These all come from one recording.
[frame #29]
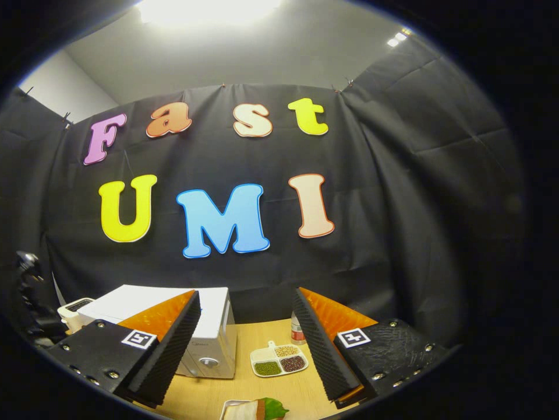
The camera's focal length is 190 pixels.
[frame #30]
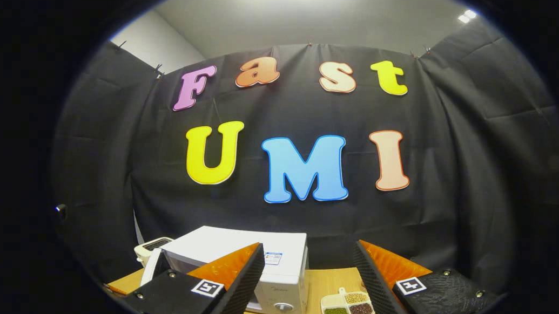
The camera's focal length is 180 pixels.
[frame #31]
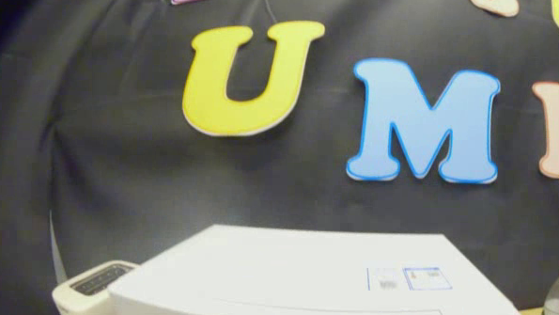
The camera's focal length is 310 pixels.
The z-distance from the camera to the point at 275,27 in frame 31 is 70.2cm.
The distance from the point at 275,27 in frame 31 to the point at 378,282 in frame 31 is 68.0cm.
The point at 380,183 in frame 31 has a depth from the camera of 61.3cm.
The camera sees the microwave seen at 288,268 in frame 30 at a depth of 29.8cm.
